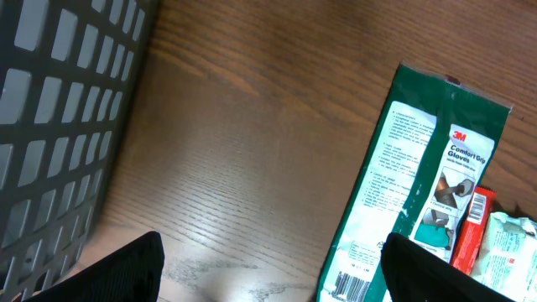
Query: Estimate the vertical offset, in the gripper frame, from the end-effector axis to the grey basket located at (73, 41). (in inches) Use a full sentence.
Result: The up/down move of the end effector in its own frame that lines it up with the grey basket located at (73, 41) is 2.4 inches up.
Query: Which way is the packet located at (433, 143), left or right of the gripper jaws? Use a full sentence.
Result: For alignment with the packet located at (433, 143), the direction of travel is right.
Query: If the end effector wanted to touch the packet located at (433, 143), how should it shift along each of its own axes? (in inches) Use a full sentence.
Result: Using the gripper's own axes, the move from the fingertips to the packet located at (433, 143) is 6.9 inches right, 1.9 inches down and 7.6 inches forward.
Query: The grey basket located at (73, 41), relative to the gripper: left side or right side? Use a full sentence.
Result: To grasp the grey basket located at (73, 41), the jaws have to slide left.
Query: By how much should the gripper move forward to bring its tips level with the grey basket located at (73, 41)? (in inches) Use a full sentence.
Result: Ignoring sideways offset, the grey basket located at (73, 41) is ahead of the fingertips along the approach axis by 3.6 inches.
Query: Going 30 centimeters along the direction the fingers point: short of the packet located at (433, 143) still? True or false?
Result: False.
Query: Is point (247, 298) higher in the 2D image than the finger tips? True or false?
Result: False.
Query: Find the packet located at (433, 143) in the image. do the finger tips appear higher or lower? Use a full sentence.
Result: In the image, the finger tips appear lower than the packet located at (433, 143).
